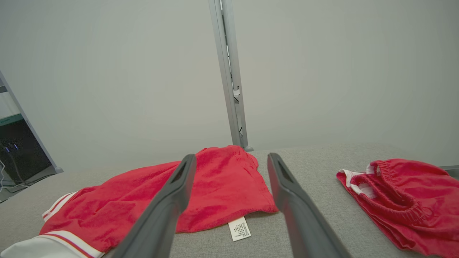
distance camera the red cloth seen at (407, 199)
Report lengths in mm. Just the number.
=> 202
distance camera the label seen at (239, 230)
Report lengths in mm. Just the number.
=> 238
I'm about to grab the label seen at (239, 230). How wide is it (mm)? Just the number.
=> 24
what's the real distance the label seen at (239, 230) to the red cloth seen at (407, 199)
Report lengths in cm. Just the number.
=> 20.9
